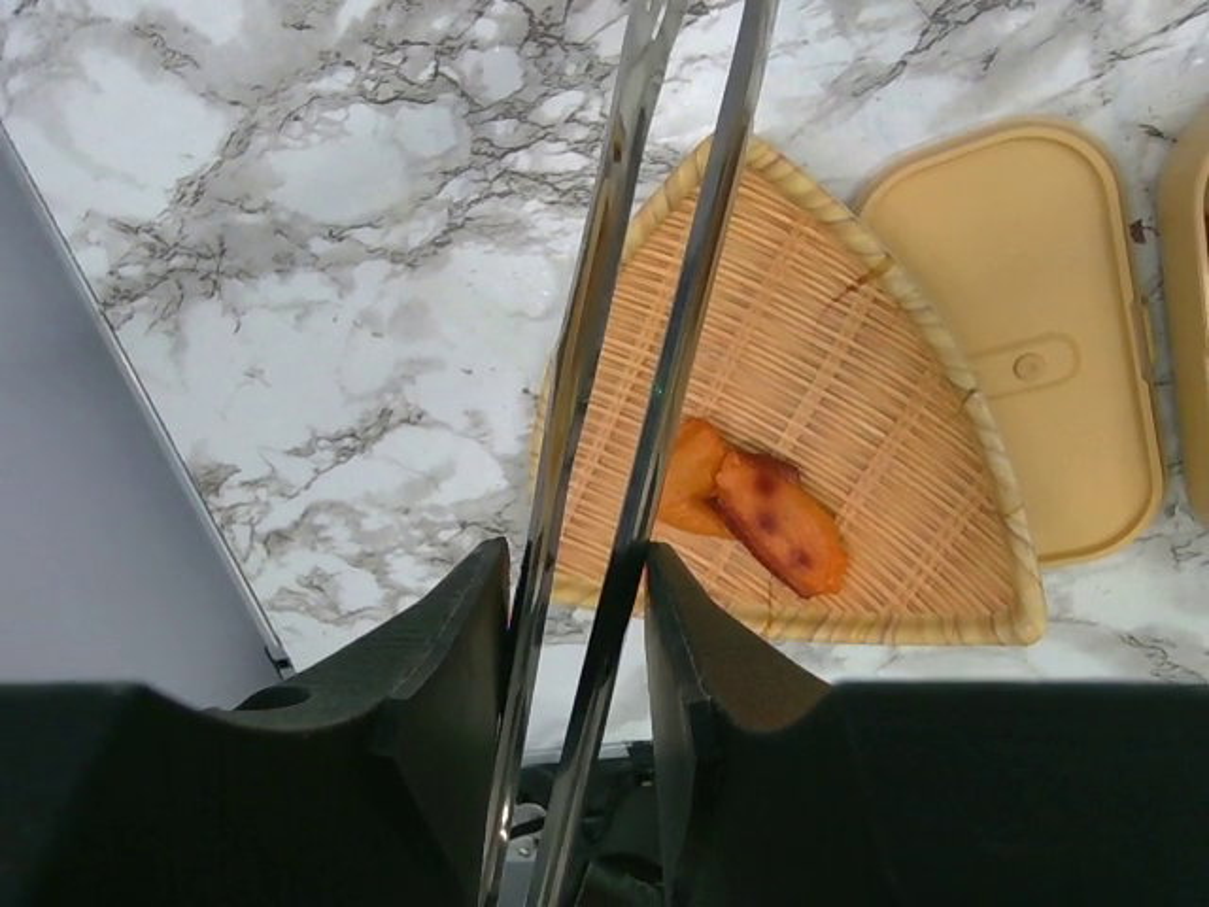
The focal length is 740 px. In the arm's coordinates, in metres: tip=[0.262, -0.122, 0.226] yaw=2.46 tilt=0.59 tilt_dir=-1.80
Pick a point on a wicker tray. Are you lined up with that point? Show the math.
Wicker tray: pixel (888, 435)
Where the gripper would land: (722, 356)
Error right in the image ≈ 0.075 m
Error up in the image ≈ -0.027 m
Image right, in the arm's axes = (cos(yaw), sin(yaw)) = (cos(2.46), sin(2.46)) = (-0.777, 0.630)
Image up, in the arm's axes = (-sin(yaw), cos(yaw)) = (-0.630, -0.777)
Move = error right · image right + error up · image up = 0.075 · (-0.777, 0.630) + (-0.027) · (-0.630, -0.777) = (-0.041, 0.068) m
New position = tip + move = (0.262, -0.122) + (-0.041, 0.068) = (0.221, -0.054) m
Distance to move = √((-0.041)² + 0.068²) = 0.079 m
Lined up (within 0.02 m)? 0.079 ≥ 0.02, so no
